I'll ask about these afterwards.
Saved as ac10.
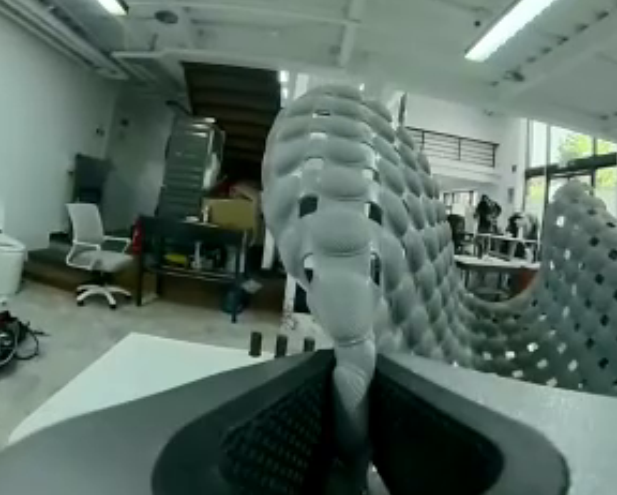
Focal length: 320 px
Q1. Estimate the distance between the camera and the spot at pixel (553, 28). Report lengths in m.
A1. 1.8 metres

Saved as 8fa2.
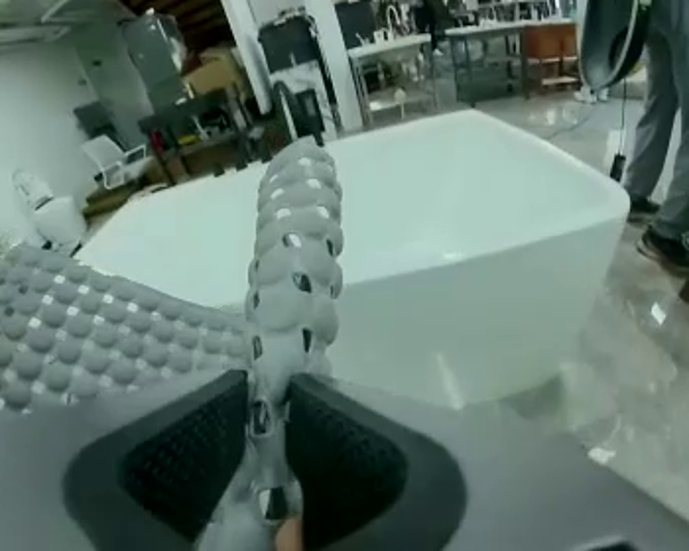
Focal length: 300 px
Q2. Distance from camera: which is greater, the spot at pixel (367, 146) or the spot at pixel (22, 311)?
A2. the spot at pixel (367, 146)

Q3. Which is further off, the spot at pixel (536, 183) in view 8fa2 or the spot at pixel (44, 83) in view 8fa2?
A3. the spot at pixel (44, 83) in view 8fa2

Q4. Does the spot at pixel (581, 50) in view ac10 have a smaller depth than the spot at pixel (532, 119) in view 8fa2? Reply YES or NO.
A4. YES

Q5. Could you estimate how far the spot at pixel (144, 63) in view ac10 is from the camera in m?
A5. 3.5 metres

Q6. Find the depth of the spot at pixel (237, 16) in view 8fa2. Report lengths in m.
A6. 2.3 metres

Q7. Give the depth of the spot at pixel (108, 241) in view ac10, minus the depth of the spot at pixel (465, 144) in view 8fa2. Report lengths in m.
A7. 2.3 metres

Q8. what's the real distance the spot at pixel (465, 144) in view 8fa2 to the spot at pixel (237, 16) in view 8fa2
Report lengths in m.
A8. 3.1 metres

